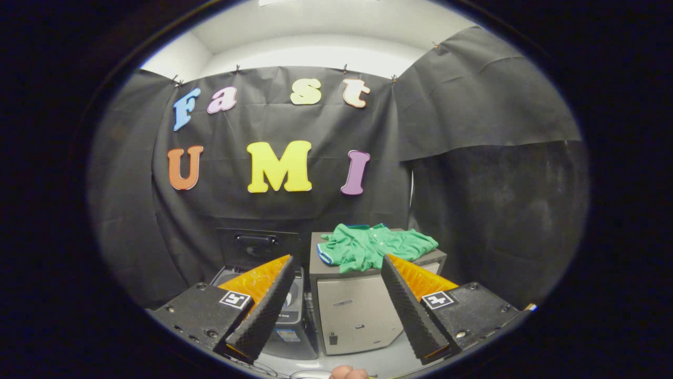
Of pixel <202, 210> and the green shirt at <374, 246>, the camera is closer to the green shirt at <374, 246>.
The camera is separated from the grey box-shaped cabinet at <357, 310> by 35.3 cm.
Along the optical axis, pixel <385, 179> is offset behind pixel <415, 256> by 62.3 cm.
